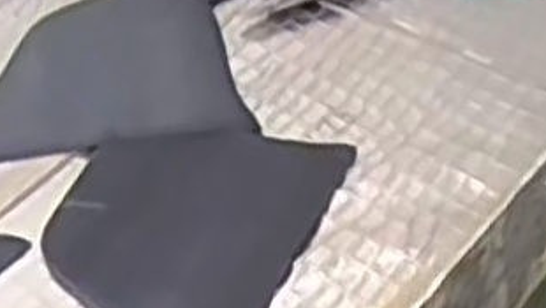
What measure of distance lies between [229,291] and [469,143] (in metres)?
0.106

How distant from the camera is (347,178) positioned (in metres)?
0.458

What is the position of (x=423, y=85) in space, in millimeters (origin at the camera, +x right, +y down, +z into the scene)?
(58, -26, 487)

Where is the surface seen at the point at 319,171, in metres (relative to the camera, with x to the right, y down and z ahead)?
(0.017, 0.006, 0.460)

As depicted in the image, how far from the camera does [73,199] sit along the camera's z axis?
1.492 feet

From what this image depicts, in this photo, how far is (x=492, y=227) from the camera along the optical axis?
438mm

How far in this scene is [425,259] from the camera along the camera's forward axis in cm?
42.7

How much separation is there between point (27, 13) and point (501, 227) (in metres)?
0.222

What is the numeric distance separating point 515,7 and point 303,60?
93 millimetres

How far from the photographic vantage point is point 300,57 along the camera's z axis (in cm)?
50.0

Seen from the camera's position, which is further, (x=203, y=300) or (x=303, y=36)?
(x=303, y=36)

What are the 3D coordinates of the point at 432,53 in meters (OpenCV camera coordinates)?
(0.063, -0.040, 0.501)

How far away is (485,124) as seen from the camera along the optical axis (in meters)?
0.471

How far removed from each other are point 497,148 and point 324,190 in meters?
0.065

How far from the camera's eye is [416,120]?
475 millimetres

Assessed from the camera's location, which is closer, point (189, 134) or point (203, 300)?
point (203, 300)

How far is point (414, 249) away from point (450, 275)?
0.014 metres

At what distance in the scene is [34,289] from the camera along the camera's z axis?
1.413 feet

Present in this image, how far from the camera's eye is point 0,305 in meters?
0.427

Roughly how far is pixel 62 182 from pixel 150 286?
6.2cm
